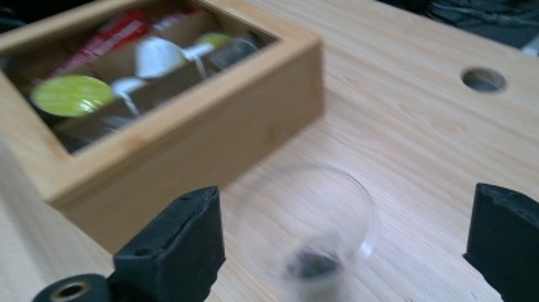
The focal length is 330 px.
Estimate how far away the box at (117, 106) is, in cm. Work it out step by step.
True size ~ 22.9 cm
Edge pixels: (21, 164), (269, 15)
Size in pixels = sqrt((269 - 21)**2 + (164 - 15)**2) = 289 px
Distance = focal length * true size / size in pixels = 330 * 22.9 / 289 = 26.1 cm
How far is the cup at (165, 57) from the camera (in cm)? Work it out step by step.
True size ~ 4.3 cm
Edge pixels: (135, 57), (184, 57)
Size in pixels = 184 - 135 = 49 px
Distance = focal length * true size / size in pixels = 330 * 4.3 / 49 = 29.0 cm
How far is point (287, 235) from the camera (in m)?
0.207
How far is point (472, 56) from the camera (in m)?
0.407
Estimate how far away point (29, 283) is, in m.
0.246
